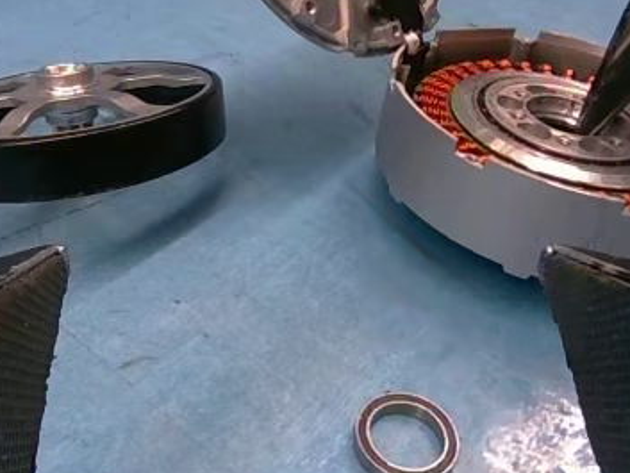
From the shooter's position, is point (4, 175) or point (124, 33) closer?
point (4, 175)

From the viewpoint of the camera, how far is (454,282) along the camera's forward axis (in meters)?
0.174

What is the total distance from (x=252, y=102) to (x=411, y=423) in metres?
0.126

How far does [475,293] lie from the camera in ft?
0.566

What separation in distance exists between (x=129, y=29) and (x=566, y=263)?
0.215 meters

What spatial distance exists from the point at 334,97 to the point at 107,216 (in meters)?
0.092

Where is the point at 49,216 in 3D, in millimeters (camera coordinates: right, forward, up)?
(-71, 181, 5)

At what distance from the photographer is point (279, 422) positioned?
0.141 meters

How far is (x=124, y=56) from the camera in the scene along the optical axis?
249 millimetres

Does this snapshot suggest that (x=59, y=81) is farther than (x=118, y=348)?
Yes

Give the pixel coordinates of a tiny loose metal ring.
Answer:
[406,441]

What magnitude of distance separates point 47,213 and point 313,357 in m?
0.084

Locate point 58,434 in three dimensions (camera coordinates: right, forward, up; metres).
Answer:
(-0.051, 0.134, -0.039)

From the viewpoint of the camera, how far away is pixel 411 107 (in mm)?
174

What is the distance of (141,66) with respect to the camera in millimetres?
200

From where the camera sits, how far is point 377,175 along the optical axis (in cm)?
20.5

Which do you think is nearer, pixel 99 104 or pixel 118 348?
pixel 118 348

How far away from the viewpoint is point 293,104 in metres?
0.232
